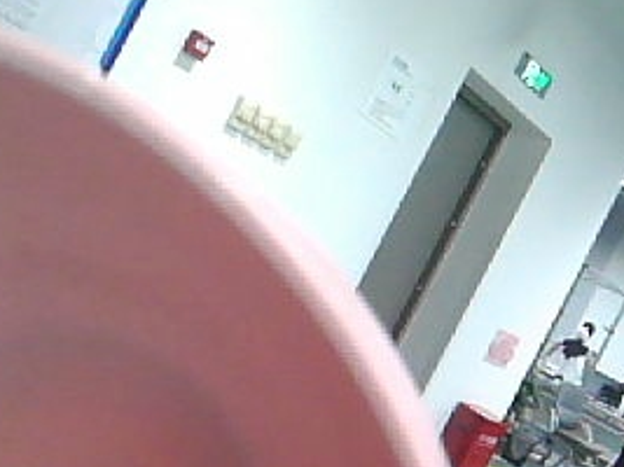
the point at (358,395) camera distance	0.126 m
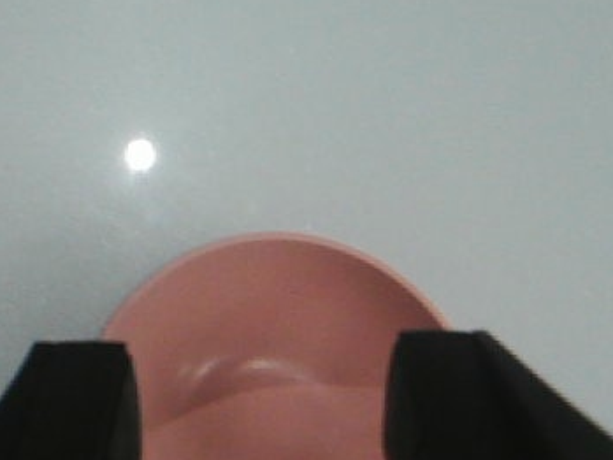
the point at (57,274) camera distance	0.365 m
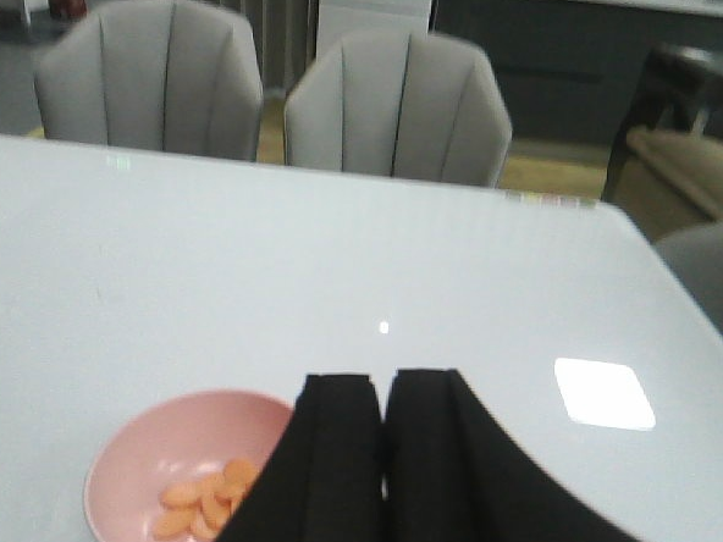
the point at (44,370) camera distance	0.491 m
